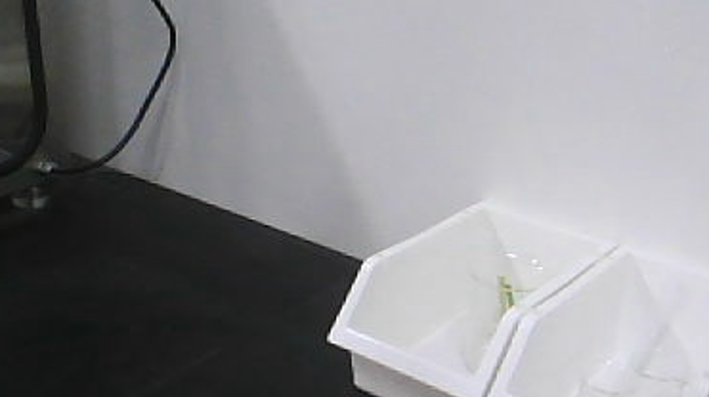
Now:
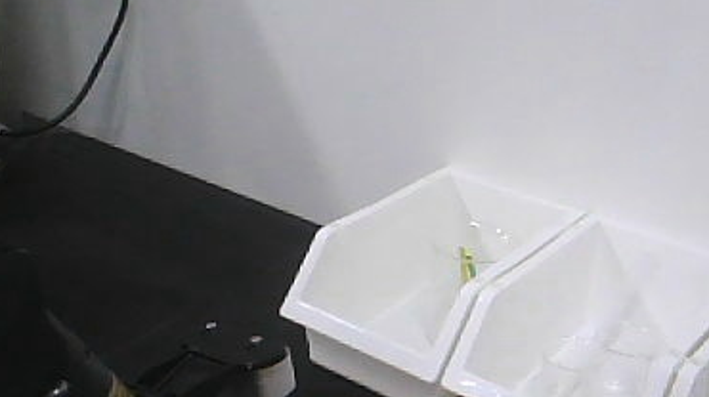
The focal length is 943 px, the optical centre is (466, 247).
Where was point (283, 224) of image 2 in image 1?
[326, 258]
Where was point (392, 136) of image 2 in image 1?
[429, 172]
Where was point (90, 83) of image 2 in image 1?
[136, 124]
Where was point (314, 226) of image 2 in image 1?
[356, 260]
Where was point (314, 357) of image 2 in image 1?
[359, 382]
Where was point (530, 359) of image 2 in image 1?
[566, 384]
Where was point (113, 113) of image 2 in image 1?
[157, 153]
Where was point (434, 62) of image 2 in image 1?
[471, 102]
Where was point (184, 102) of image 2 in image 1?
[227, 141]
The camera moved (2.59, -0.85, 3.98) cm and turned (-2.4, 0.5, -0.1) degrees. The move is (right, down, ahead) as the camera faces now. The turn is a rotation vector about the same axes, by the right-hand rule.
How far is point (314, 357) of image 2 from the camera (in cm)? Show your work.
In image 1: (359, 382)
Lens distortion: small
Without the rotation = (359, 382) rotated by (2.4, -0.5, 0.1) degrees = (351, 342)
Shift in x = 351 - 314 = 37 px
Pixels from centre = 351 - 466 = -115 px
Depth = (focal length * move right - pixels from centre * move ahead) / shift = (943 * 2.59 - (-115) * 3.98) / 37 = (2442.37 - (-457.7)) / 37 = 2900.07 / 37 = 78.4 cm
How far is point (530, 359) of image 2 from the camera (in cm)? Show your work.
In image 1: (566, 384)
Lens distortion: small
Without the rotation = (566, 384) rotated by (2.4, -0.5, 0.1) degrees = (557, 344)
Shift in x = 557 - 530 = 27 px
Pixels from centre = 557 - 466 = 91 px
Depth = (focal length * move right - pixels from centre * move ahead) / shift = (943 * 2.59 - 91 * 3.98) / 27 = (2442.37 - 362.18) / 27 = 2080.19 / 27 = 77.0 cm
